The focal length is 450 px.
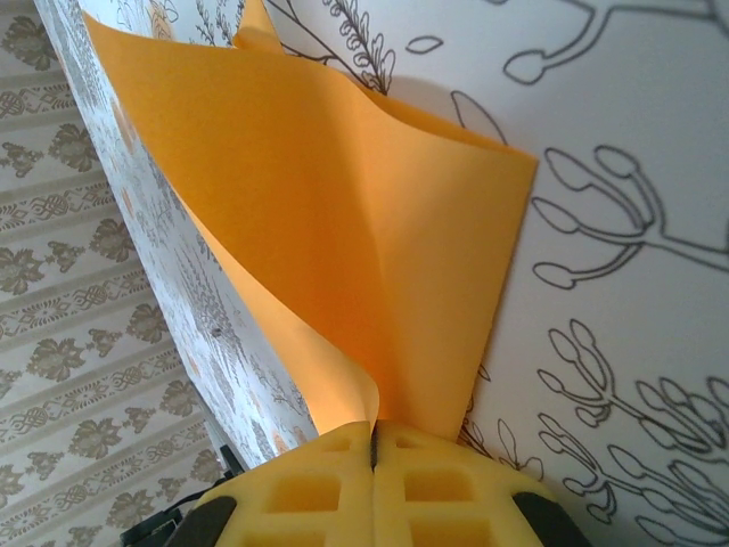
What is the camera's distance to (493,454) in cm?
7.6

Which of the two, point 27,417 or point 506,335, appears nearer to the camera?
point 506,335

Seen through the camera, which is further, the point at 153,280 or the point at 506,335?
the point at 153,280

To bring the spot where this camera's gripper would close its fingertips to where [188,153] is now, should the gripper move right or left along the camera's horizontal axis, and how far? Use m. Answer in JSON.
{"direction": "left", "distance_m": 0.034}

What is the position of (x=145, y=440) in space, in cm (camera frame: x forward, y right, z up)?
(73.0, -36.9, -27.7)

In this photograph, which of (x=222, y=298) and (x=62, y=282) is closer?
(x=222, y=298)

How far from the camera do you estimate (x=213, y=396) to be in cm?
46.6

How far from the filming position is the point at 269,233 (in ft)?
0.270

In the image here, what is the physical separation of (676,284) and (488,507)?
38mm

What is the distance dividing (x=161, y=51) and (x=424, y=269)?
0.061 m

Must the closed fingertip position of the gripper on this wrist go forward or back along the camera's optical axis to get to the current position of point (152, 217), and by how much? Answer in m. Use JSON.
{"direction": "forward", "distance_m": 0.255}

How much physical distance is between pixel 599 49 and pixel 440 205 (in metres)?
0.026

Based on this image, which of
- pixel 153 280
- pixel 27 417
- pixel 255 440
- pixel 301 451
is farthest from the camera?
pixel 27 417

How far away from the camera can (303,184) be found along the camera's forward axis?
3.15 inches

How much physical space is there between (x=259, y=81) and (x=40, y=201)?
705 mm

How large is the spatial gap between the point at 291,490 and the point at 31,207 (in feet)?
2.377

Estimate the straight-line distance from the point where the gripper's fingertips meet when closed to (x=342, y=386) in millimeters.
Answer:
13

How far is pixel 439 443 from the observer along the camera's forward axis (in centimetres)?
7.8

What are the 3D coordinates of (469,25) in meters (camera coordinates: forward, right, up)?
(0.049, 0.011, 0.028)

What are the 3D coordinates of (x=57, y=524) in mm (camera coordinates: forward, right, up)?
(679, -479, -388)

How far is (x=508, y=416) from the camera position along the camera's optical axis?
69 mm

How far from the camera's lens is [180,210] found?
9.26 inches

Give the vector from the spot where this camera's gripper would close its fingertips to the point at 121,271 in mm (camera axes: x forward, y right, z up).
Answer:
(591, -383, 38)

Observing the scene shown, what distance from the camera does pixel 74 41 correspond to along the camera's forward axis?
13.88 inches

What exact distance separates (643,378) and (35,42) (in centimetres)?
80.1

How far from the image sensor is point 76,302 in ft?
2.157

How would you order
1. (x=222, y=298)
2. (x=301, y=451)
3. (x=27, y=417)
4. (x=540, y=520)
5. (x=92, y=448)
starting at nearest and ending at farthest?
1. (x=540, y=520)
2. (x=301, y=451)
3. (x=222, y=298)
4. (x=27, y=417)
5. (x=92, y=448)
